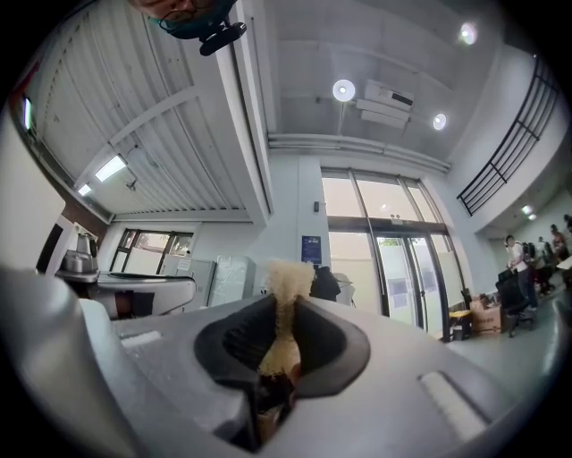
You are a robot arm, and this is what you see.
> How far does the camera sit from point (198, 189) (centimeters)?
197
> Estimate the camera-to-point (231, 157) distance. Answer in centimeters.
121
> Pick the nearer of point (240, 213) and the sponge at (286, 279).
sponge at (286, 279)
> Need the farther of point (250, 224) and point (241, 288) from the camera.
point (250, 224)
